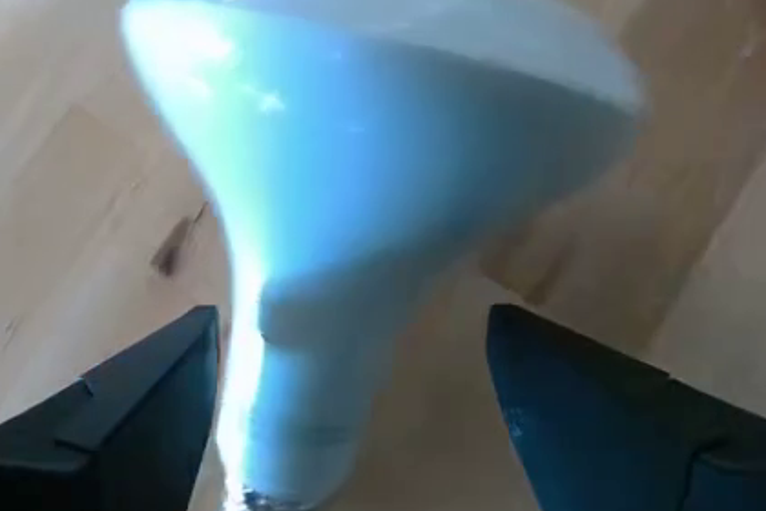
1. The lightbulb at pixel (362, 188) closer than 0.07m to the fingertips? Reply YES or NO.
YES
